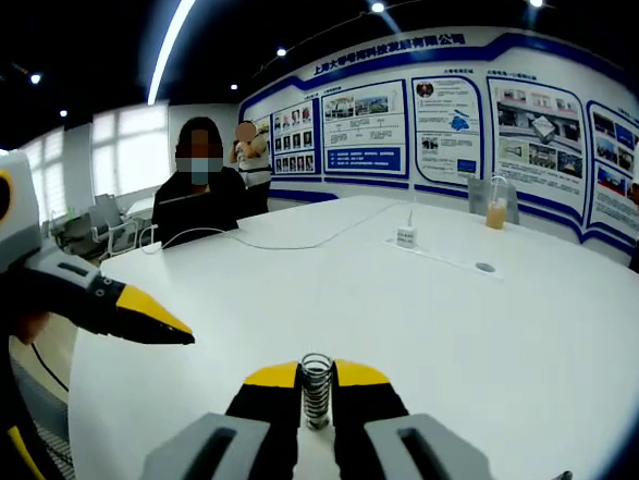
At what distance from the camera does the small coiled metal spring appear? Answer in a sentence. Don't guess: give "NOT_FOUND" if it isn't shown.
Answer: From where the picture was taken, the small coiled metal spring is about 10.3 centimeters away.
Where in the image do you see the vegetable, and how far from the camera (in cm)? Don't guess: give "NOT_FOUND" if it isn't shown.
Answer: NOT_FOUND
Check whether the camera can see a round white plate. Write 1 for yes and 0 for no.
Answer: 0
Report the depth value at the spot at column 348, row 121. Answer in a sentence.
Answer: In camera coordinates, the spot at column 348, row 121 has a depth of 244.3 centimeters.
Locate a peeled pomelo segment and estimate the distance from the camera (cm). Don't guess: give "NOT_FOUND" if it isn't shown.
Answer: NOT_FOUND
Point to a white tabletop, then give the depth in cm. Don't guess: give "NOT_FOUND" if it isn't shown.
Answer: column 488, row 344, 17.1 centimeters
